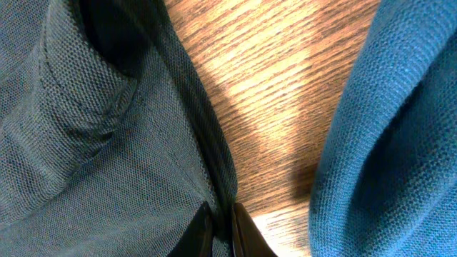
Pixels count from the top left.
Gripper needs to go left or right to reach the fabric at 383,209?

right

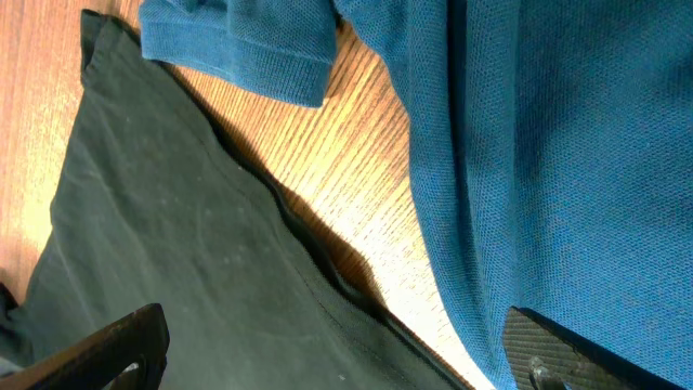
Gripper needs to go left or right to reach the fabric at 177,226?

left

